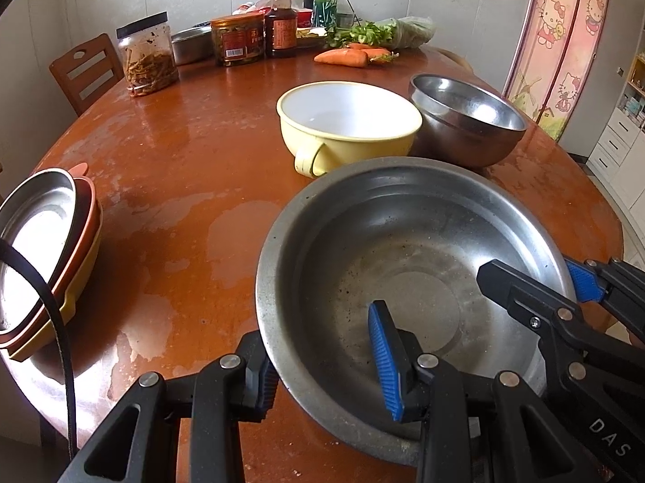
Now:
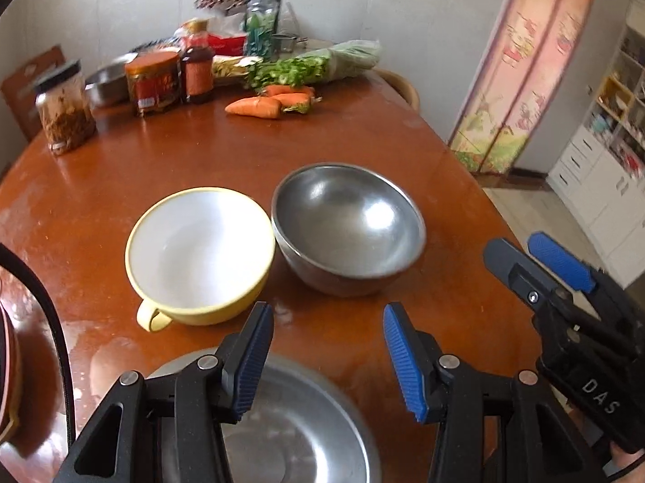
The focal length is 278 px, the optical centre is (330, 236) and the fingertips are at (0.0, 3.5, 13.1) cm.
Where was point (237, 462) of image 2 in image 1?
[405, 309]
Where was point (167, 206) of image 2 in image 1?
[304, 91]
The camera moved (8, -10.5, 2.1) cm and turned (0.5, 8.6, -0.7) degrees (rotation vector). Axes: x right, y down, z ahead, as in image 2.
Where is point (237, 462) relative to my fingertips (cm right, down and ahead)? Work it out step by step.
In image 1: (405, 309)
Lens distortion: too large to triangulate
Estimated depth ≈ 12.8 cm
Right of the camera ≈ -6.1 cm
Down from the camera ≈ 14.7 cm
From the fingertips = (right, down, depth) − fingertips = (-6.1, 14.7, 12.8) − (0.0, 3.5, 13.1) = (-6.1, 11.2, -0.3) cm
Is that point where the fingertips would close? no
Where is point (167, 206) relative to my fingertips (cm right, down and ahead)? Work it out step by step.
In image 1: (304, 91)
Lens distortion: too large to triangulate
Estimated depth ≈ 19.8 cm
Right of the camera ≈ -13.4 cm
Down from the camera ≈ -2.5 cm
From the fingertips = (right, down, depth) − fingertips = (-13.4, -2.5, 19.8) − (0.0, 3.5, 13.1) = (-13.4, -6.0, 6.7) cm
Is that point where the fingertips would close? no
